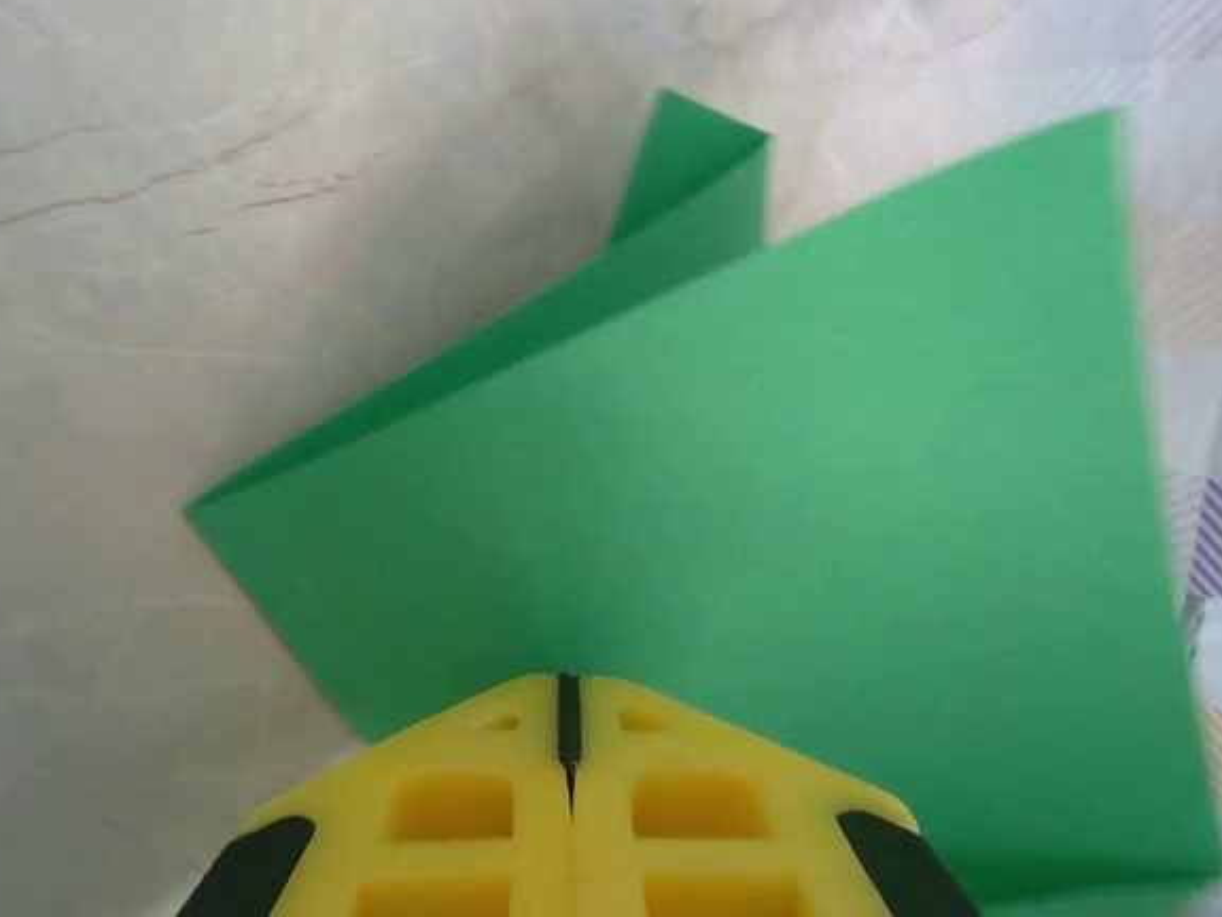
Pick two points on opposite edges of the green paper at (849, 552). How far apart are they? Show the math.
True size ≈ 9.1 cm
Edges: (282, 632), (1159, 509)
Size in the image = √((1159 - 282)² + (632 - 509)²) = 886 px
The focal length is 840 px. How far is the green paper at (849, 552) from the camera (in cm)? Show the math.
Depth = focal length · true size / size in the image = 840 · 9.1 / 886 = 8.6 cm
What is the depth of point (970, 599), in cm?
8.9
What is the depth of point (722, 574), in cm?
8.7
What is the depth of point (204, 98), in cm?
7.2
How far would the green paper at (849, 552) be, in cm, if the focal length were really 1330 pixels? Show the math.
Depth = focal length · true size / size in the image = 1330 · 9.1 / 886 = 13.7 cm
